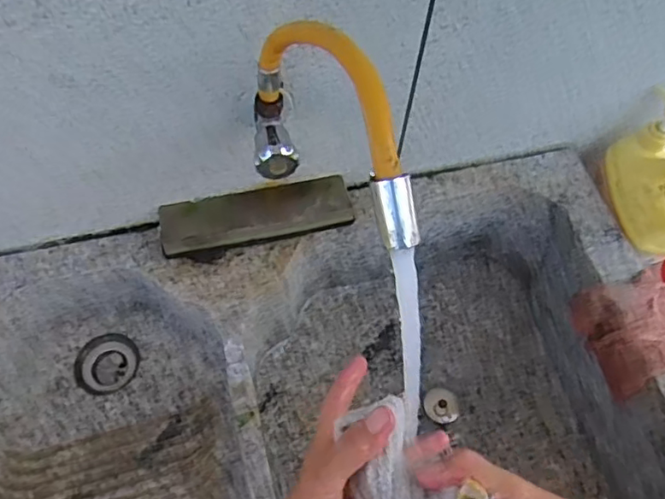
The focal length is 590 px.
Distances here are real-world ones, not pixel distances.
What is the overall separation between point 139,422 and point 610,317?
1.660ft

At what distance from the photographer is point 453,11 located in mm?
489

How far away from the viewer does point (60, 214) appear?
1.947ft

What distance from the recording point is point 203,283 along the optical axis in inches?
23.92

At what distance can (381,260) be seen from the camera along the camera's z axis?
77.3cm

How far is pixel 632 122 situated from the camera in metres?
0.69

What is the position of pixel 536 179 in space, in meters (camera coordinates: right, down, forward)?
(0.237, -0.082, 0.684)

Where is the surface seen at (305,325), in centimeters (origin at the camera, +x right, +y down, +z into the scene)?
(-3.6, 10.2, 78.4)

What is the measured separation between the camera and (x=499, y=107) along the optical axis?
24.30 inches

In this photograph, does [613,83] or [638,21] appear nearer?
[638,21]

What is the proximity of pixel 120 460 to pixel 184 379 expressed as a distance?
101 millimetres

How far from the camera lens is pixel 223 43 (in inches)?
18.07

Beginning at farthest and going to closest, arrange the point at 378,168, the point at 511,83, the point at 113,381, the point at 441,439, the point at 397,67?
the point at 113,381, the point at 511,83, the point at 397,67, the point at 441,439, the point at 378,168

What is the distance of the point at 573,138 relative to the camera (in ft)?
2.29

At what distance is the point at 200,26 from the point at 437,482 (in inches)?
14.17

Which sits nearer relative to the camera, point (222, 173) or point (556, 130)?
point (222, 173)

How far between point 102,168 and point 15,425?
289 mm

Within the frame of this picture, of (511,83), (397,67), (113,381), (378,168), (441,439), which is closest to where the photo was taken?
(378,168)

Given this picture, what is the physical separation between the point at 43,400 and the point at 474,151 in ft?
1.80

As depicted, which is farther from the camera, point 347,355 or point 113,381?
point 347,355

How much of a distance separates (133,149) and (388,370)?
42.9 cm

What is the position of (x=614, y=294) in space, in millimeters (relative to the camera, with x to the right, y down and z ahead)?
(297, 47, 617)

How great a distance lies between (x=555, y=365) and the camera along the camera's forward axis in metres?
0.76
